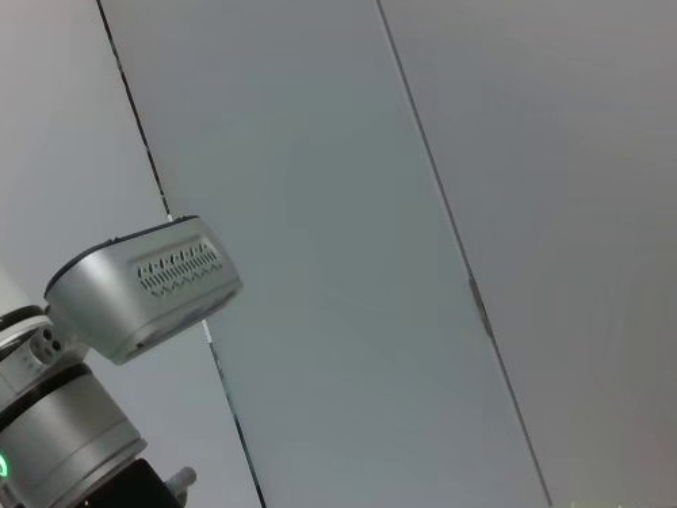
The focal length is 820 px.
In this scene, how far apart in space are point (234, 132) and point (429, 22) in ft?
0.915

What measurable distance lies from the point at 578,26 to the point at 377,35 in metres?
0.182

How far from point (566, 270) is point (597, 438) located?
0.411 feet

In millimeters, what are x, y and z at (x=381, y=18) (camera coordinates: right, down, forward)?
(34, -190, 668)

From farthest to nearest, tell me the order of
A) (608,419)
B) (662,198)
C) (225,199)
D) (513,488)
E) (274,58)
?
(225,199) → (274,58) → (513,488) → (608,419) → (662,198)

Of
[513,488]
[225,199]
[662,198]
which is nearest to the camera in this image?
[662,198]

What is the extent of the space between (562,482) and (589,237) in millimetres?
196

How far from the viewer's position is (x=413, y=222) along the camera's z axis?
2.253ft

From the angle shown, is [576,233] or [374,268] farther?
[374,268]

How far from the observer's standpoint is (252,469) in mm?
958

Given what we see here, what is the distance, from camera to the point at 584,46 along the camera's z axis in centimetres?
54.4

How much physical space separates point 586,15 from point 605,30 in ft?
0.055

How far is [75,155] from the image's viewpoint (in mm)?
925

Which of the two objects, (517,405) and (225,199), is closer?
(517,405)

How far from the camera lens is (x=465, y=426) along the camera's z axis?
693 mm

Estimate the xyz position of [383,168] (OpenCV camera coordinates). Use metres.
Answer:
(0.039, -0.073, 0.698)

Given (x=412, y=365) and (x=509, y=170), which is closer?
(x=509, y=170)

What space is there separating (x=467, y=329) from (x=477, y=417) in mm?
76

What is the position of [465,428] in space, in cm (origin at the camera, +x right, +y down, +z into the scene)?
(10.7, 14.7, 69.4)

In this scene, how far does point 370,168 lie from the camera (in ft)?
2.331

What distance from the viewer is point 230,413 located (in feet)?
3.149

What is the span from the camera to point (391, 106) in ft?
2.222

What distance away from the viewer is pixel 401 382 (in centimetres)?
73.9
